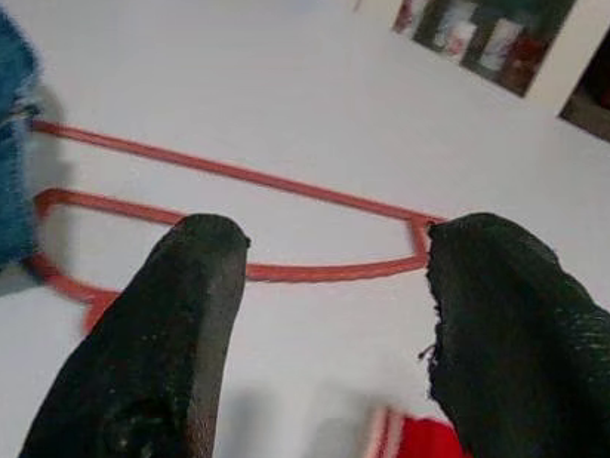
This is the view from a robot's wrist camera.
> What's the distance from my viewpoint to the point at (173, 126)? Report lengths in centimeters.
Depth: 32.7 cm.
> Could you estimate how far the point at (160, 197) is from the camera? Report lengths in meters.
The point at (160, 197) sits about 0.273 m away.
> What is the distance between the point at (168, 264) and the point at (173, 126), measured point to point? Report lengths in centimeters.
I get 26.1 cm.
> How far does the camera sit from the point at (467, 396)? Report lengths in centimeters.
Around 8.9 cm.
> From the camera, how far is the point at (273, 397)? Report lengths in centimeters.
About 20.1 cm.
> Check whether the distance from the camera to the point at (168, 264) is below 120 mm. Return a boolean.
true
